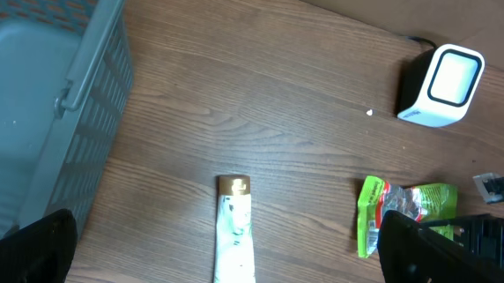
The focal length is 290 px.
I'm aiming for the gold cap: left or right from here?

right

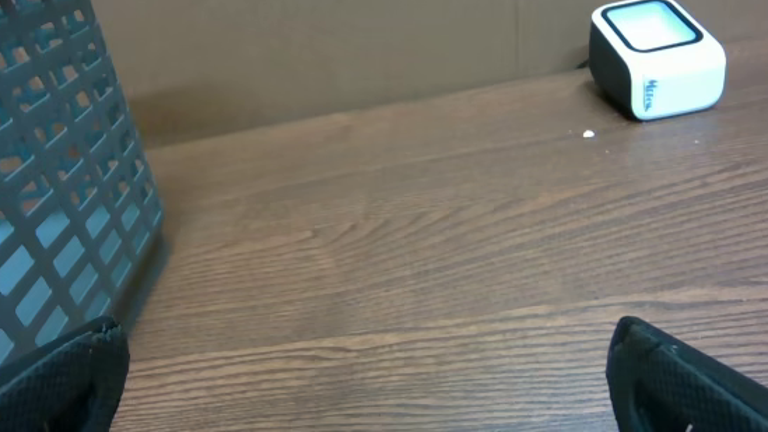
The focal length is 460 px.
I'm aiming for the grey basket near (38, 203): left or right from here?

left

